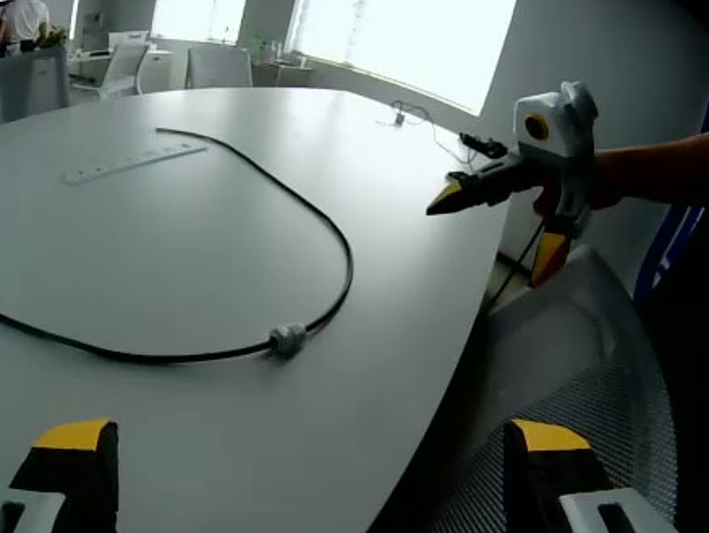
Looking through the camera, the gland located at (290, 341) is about 28.7 cm away.
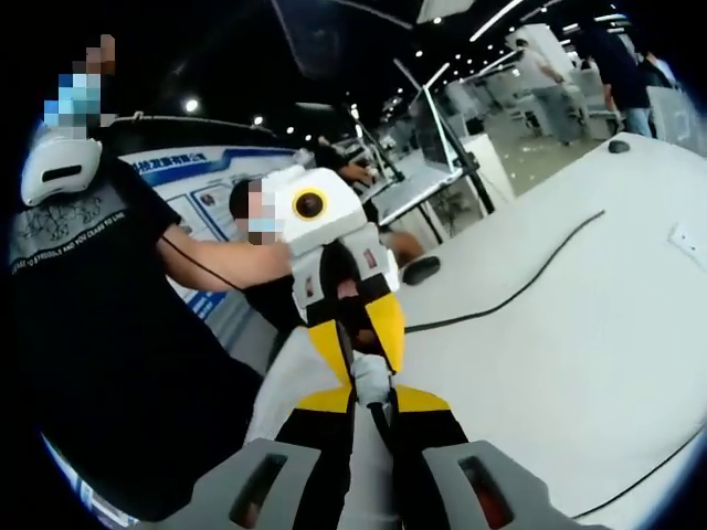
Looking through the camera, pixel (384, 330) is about 14.9 cm away.
